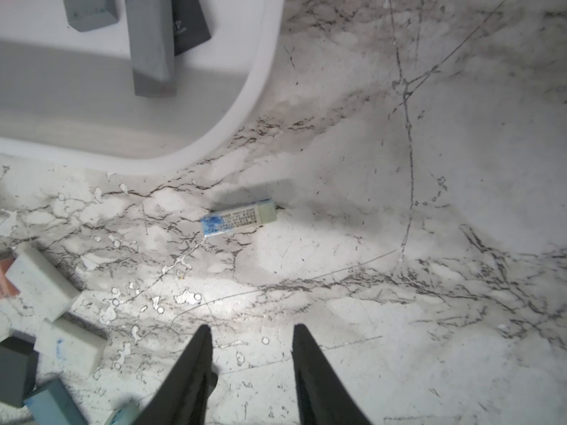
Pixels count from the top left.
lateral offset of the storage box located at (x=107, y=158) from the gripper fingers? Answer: My estimate is 53 millimetres left.
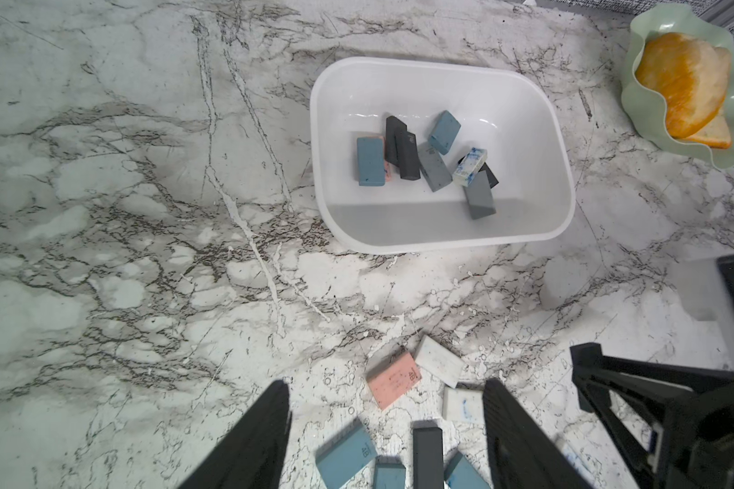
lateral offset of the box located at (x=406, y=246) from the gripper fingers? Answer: My estimate is 20 millimetres right.
